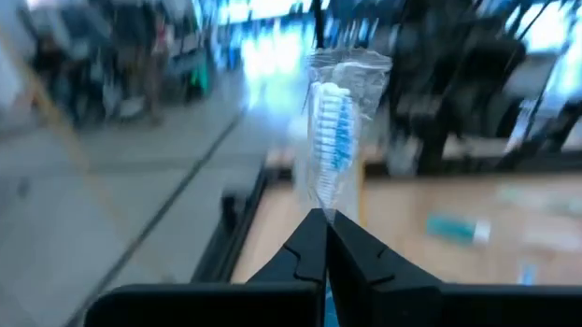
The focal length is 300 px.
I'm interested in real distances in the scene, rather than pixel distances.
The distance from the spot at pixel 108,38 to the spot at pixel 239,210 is 4.30 m.
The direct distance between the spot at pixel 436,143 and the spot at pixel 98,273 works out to 1.90 m.
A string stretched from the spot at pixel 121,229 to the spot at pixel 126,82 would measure 2.78 m.
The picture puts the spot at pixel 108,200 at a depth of 2.43 m.
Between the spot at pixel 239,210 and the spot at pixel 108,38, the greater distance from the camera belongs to the spot at pixel 108,38.
